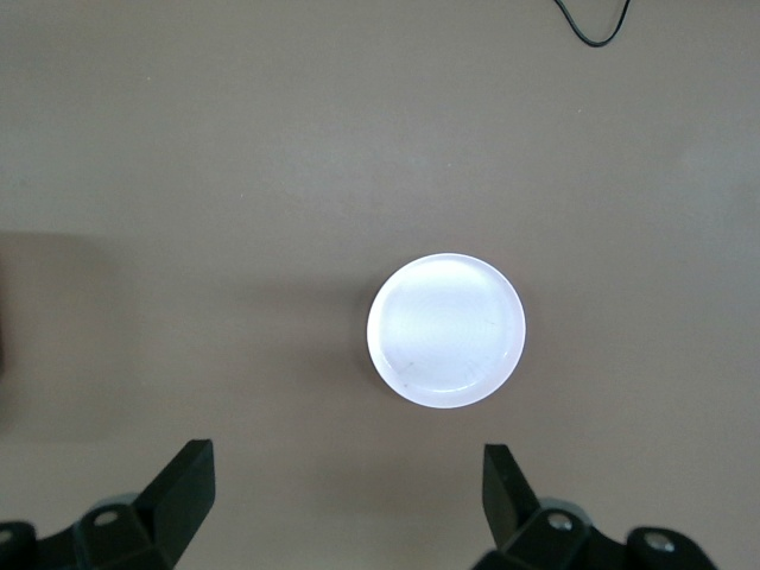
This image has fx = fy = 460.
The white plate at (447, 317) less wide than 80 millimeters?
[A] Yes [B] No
B
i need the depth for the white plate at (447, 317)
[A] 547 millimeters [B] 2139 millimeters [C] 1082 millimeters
A
